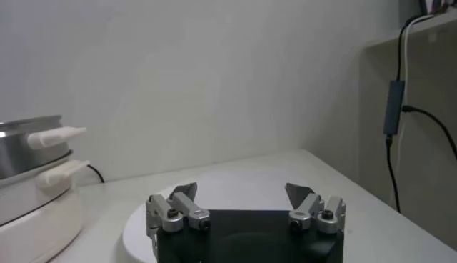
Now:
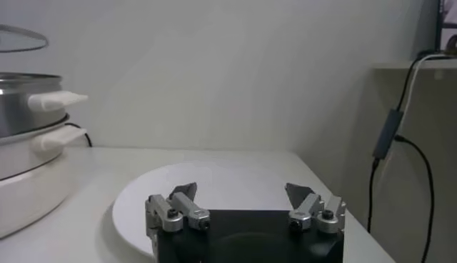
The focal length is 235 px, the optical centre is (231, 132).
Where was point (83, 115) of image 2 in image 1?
[92, 153]
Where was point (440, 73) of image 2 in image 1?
[434, 36]
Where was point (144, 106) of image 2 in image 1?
[147, 132]
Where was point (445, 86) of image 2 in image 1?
[443, 48]
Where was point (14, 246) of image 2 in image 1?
out of view
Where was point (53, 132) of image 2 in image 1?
[57, 167]
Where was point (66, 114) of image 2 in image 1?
[70, 150]
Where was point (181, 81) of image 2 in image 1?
[178, 101]
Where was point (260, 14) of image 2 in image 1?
[240, 21]
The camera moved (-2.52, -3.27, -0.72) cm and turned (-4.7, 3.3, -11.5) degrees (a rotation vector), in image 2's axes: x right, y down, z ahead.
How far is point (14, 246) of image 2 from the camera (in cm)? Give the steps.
Same point in image 1: out of view, so can't triangulate
Depth ≈ 32.1 cm
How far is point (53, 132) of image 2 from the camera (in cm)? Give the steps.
Same point in image 1: (57, 167)
Lens distortion: small
With the camera's turn undone = (57, 167) rotated by (4.7, -3.3, 11.5) degrees = (34, 111)
Parallax in y = 111 − 132 = -21 px
Pixels from centre = 111 − 132 = -21 px
Depth = (focal length × move down − pixels from centre × move ahead) ÷ parallax = (235 × (-3.27) − (-21) × (-0.72)) ÷ (-21) = (-768.45 − 15.12) ÷ (-21) = -783.57 ÷ (-21) = 37.3 cm
